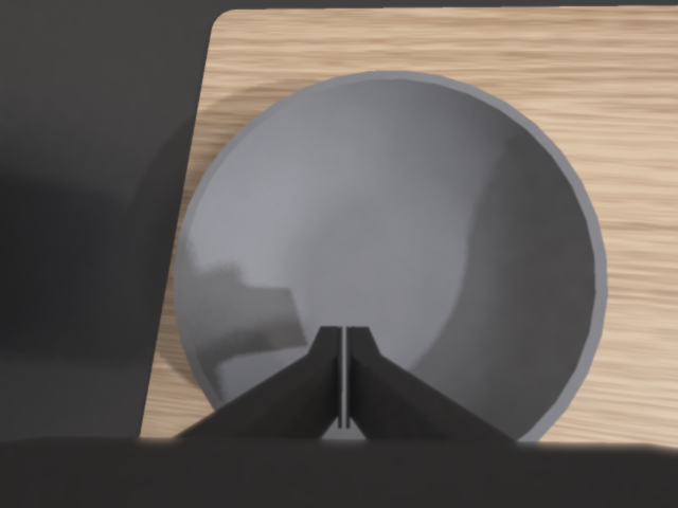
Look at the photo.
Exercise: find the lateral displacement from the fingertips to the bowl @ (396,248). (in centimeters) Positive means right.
+1.8
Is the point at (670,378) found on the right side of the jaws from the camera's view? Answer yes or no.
Yes
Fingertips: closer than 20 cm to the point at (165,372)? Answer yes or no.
Yes
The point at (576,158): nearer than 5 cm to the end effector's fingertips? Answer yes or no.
No
